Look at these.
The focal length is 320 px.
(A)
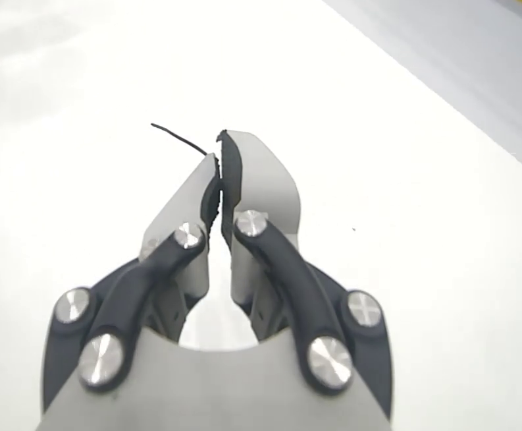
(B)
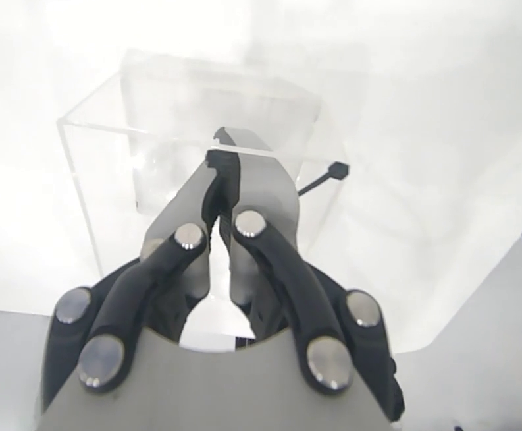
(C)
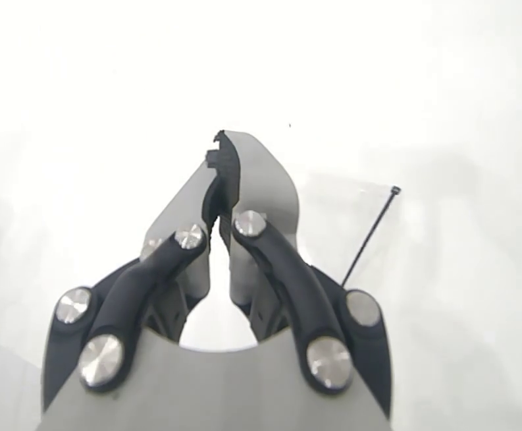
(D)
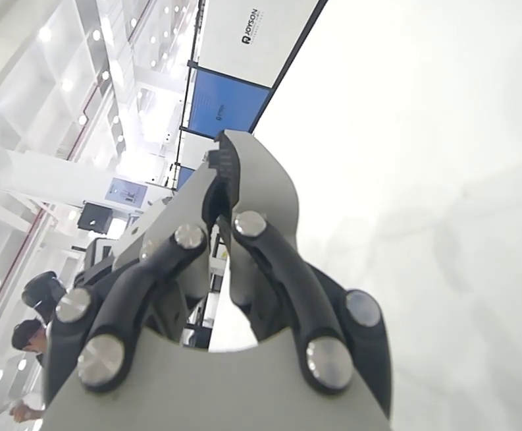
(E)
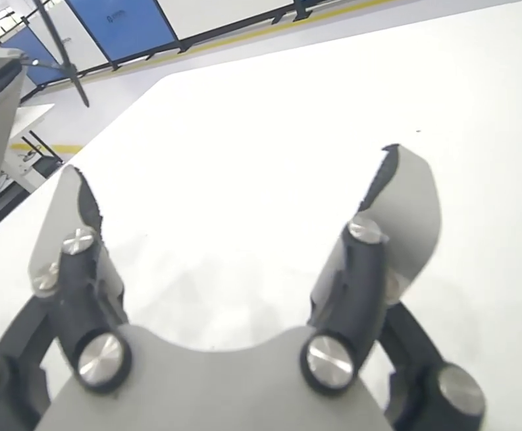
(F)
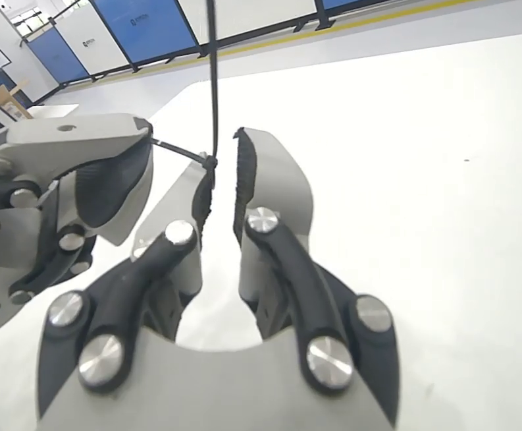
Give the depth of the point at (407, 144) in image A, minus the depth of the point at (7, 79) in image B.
24.8 cm
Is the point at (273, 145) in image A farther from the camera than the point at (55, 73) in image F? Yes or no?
No
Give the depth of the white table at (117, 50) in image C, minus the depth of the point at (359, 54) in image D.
5.0 cm
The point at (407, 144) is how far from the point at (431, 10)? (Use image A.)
154.8 cm
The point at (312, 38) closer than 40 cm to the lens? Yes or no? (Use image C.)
Yes
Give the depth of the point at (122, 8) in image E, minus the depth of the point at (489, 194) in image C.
225.9 cm
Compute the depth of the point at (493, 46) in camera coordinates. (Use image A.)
136.9 cm
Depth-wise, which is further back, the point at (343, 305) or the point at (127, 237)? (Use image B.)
The point at (127, 237)
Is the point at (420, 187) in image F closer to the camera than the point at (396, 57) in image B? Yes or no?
No
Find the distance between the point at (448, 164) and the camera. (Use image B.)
14.3 cm
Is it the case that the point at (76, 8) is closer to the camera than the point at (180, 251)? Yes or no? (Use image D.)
No
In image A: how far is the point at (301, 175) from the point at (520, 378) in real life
24.0 cm
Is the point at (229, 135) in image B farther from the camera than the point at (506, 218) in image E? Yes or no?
No
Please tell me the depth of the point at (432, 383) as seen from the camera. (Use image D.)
15.2 cm
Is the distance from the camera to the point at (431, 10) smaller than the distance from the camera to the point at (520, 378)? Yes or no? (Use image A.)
No
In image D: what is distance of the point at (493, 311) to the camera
13.2 cm
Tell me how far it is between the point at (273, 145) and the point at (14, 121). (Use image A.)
28.6 cm
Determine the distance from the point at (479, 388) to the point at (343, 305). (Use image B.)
299.7 cm
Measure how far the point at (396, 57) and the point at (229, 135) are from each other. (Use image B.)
6.9 cm
